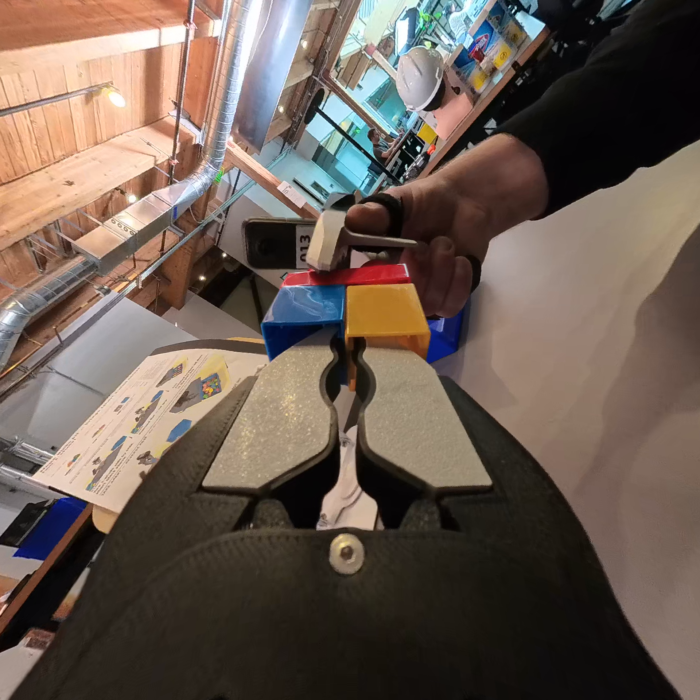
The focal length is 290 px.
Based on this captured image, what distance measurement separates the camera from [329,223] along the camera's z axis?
15.8 centimetres

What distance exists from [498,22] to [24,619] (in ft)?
9.567

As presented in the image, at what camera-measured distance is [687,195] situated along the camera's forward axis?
0.287m

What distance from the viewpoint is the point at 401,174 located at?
486.3 cm

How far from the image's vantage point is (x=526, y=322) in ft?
1.217

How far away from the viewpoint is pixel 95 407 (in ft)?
12.299

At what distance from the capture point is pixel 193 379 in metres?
0.520

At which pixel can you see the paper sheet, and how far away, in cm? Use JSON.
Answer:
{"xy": [144, 416], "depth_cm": 48.8}

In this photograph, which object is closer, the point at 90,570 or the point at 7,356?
the point at 90,570

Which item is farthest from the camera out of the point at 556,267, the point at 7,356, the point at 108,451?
the point at 7,356

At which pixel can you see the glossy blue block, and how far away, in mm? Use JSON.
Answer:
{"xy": [307, 307], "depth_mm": 123}

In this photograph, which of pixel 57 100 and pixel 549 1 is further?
pixel 57 100

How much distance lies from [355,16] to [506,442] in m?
7.332

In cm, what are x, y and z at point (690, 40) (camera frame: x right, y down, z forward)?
(21.6, -19.7, 18.7)

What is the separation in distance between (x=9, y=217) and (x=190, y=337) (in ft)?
7.891

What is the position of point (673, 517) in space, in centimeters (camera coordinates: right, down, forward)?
(20.0, 10.3, 18.1)

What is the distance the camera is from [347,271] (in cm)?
14.8

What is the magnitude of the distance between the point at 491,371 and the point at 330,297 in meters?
0.313

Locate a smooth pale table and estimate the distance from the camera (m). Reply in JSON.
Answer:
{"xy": [568, 341], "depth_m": 0.308}

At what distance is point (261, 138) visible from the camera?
13.821 ft
